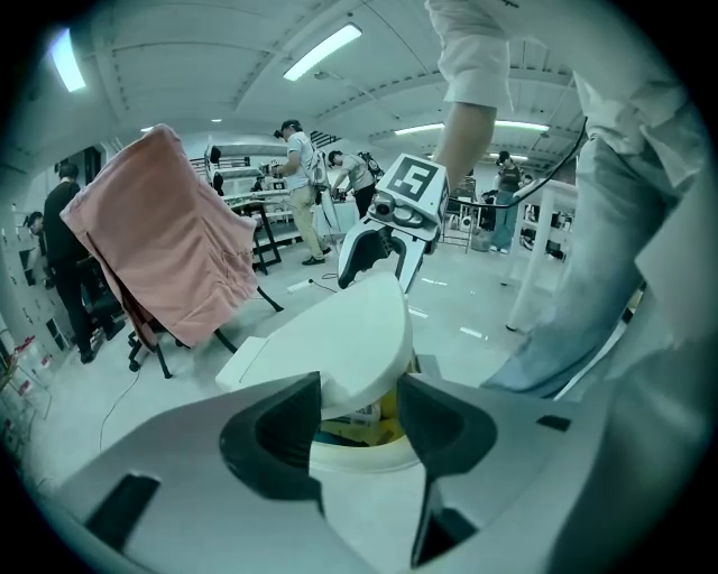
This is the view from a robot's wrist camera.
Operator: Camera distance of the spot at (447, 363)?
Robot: Estimated at 24.7 inches.
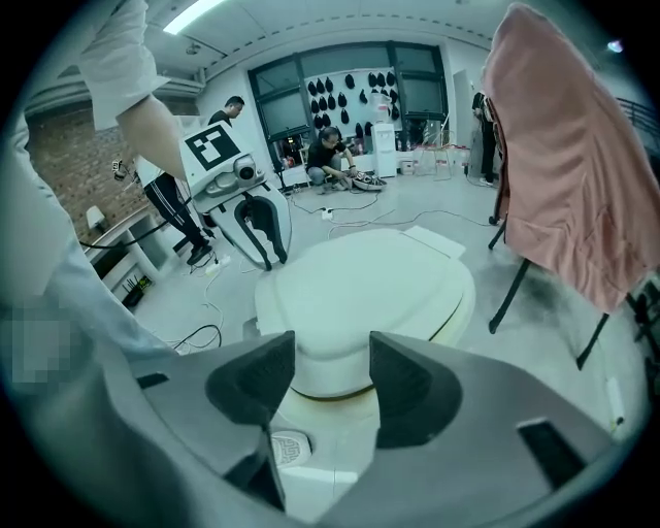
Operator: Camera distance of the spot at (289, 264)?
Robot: Estimated at 7.8 inches.
